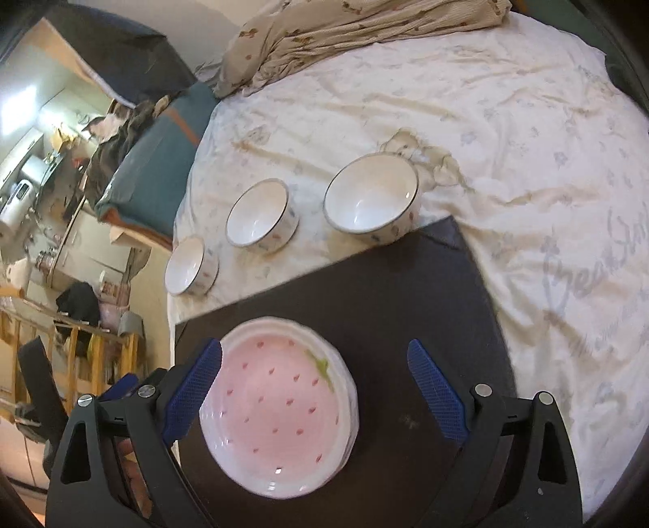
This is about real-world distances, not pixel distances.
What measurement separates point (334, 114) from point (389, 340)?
414 millimetres

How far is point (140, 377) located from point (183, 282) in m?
1.418

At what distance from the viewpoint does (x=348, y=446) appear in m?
0.173

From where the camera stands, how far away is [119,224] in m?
0.438

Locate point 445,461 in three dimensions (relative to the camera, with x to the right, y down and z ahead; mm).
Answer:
(121, 175, 154)

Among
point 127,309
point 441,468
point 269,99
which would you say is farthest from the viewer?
point 127,309

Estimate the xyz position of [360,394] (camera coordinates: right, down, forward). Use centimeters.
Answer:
(4.6, 12.3, 22.4)

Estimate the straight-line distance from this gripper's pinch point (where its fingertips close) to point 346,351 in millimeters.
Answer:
135

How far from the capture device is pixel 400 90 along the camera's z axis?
1.116 ft

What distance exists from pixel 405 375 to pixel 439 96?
1.343 feet

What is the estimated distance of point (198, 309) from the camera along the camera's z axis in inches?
15.76

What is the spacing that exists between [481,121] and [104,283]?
2.591m

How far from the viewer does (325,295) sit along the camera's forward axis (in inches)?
11.43

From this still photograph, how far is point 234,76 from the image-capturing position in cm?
80.9

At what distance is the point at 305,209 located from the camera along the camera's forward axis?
1.195 feet

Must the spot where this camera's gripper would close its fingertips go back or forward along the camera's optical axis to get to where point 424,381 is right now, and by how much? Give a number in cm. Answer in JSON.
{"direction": "back", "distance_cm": 4.1}

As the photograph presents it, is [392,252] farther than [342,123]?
No

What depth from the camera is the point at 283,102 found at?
579 mm

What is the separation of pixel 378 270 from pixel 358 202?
0.095 metres

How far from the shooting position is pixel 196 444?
11.52 inches

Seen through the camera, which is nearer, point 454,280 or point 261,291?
point 454,280

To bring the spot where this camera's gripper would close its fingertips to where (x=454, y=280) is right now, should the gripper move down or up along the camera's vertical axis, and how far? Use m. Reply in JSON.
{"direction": "up", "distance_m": 0.026}

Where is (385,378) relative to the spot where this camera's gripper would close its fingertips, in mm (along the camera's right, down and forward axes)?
(68, 68, 90)

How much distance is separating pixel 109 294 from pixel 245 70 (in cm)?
208.2

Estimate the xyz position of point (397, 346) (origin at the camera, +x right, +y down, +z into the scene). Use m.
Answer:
(0.081, 0.074, 0.227)

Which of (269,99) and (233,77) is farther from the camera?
(233,77)

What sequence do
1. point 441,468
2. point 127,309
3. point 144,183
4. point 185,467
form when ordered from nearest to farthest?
point 441,468 < point 185,467 < point 144,183 < point 127,309
